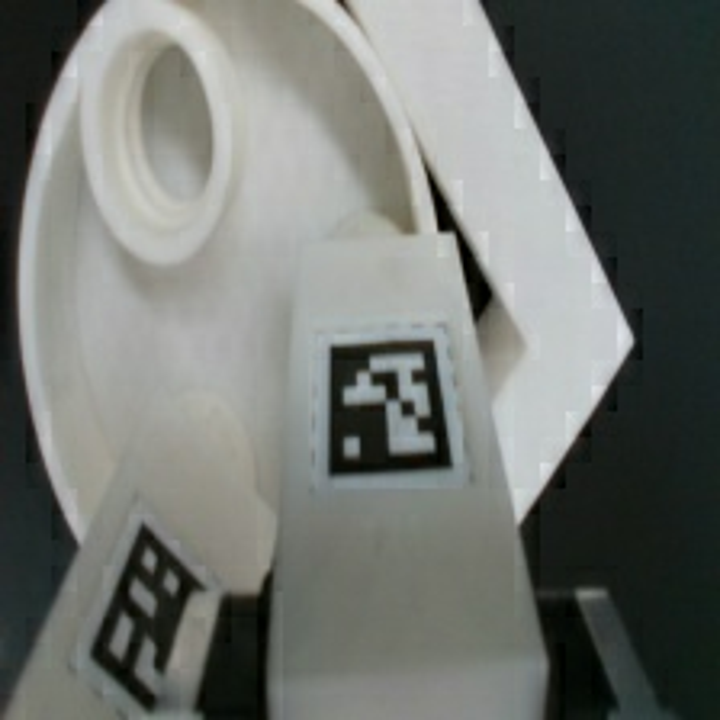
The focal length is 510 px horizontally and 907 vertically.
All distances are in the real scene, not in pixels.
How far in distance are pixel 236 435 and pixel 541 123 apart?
4.02 inches

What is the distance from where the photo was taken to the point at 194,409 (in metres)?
0.140

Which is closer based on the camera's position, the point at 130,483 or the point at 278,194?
the point at 130,483

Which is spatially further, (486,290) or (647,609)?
(647,609)

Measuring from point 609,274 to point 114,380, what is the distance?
0.488ft

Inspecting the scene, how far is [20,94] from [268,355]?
3.06 inches

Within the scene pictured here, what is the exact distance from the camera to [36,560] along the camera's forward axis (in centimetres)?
16.4

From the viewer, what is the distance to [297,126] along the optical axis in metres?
0.135

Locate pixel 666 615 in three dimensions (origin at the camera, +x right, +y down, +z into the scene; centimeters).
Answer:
(10.7, 5.2, 18.1)

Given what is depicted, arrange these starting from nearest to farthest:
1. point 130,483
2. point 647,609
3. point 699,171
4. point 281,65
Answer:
point 130,483 → point 281,65 → point 699,171 → point 647,609

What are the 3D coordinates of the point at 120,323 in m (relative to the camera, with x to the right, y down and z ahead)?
(-0.069, -0.005, 0.144)

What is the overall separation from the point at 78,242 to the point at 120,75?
3.3 centimetres

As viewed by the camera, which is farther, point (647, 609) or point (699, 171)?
point (647, 609)

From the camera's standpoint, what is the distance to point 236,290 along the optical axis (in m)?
0.143

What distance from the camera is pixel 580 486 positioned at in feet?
0.557

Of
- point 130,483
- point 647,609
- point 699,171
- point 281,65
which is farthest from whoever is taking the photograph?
point 647,609

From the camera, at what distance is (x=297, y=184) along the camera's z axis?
0.451ft

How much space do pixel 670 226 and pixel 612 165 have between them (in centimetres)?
2.2

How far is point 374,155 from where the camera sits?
13.2 centimetres

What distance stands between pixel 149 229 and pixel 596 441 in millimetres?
139

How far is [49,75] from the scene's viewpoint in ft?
0.454

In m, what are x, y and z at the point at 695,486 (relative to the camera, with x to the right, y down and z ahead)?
(0.112, 0.025, 0.172)

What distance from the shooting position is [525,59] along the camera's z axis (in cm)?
14.4
